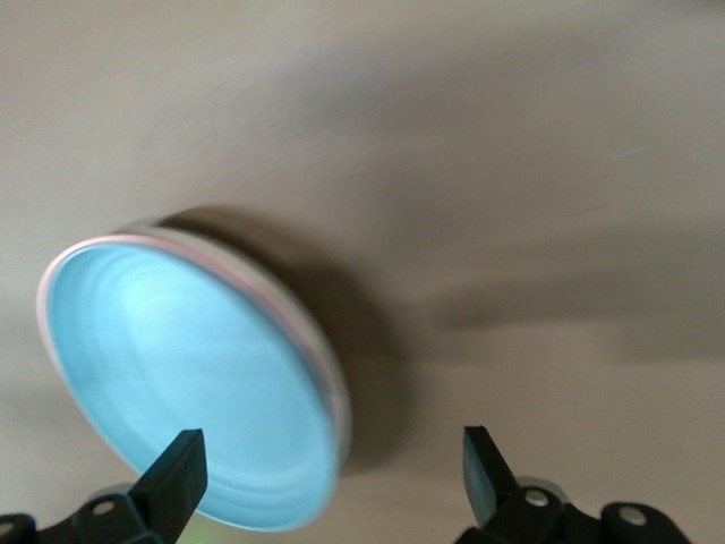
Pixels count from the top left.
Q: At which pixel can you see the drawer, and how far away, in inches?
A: I don't see the drawer anywhere in the frame.
Q: Range to the blue plate at (193, 384), in inches?
A: 10.6 inches.
